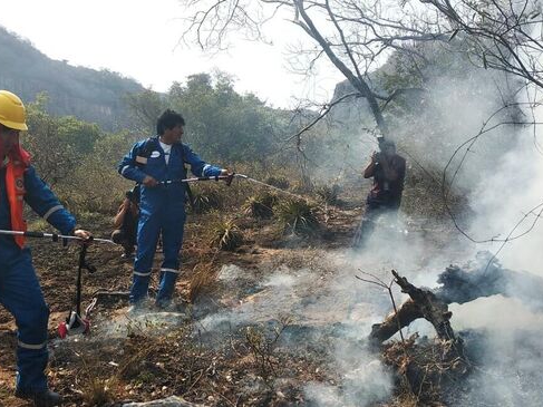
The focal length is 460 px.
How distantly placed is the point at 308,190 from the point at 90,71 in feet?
148

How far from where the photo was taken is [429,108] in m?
10.5

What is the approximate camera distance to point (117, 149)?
1518 centimetres

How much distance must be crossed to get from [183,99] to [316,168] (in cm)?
660

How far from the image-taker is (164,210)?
4759mm

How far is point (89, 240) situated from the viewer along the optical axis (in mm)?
3268

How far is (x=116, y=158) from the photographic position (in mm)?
14618

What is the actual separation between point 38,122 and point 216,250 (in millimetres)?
7476

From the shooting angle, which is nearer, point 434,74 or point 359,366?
point 359,366

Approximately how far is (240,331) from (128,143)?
13027 mm

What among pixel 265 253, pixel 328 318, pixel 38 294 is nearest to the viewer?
pixel 38 294

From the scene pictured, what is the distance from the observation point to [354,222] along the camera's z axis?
9.04 m

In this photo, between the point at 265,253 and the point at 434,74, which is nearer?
the point at 265,253

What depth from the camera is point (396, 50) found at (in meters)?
9.67

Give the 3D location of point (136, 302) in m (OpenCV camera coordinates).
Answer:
(-1.39, 1.02, 4.83)

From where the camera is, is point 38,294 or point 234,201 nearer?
point 38,294

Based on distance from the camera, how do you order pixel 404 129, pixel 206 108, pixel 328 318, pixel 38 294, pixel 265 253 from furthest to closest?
pixel 206 108
pixel 404 129
pixel 265 253
pixel 328 318
pixel 38 294

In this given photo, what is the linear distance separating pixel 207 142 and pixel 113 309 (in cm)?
1269

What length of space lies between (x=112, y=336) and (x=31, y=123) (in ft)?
31.1

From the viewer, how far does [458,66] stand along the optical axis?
9.71 m

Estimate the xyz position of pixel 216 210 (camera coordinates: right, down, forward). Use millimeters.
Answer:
(-1154, 142, 9840)

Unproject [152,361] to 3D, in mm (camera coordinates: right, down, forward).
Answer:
(-921, 1227, 3614)

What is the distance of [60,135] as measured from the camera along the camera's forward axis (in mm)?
13452
